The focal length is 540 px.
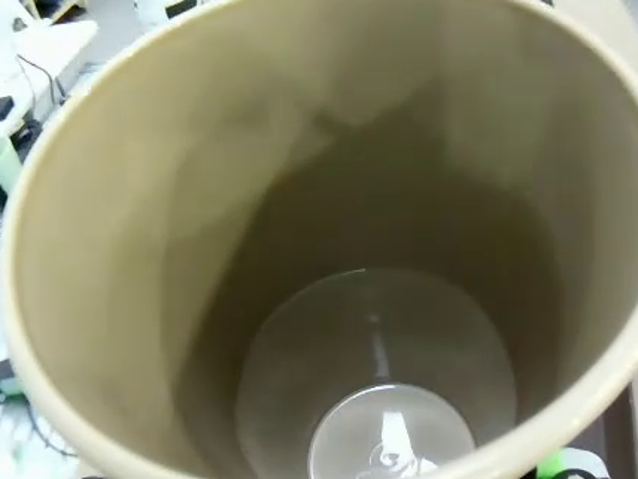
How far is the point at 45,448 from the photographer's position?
0.57 meters

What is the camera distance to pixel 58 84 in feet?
3.42

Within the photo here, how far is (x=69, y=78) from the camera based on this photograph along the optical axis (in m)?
1.07

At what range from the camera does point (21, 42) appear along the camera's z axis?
1120 mm

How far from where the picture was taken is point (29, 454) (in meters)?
0.56

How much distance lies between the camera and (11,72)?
1.03 m

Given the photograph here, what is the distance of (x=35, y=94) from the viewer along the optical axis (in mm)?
980
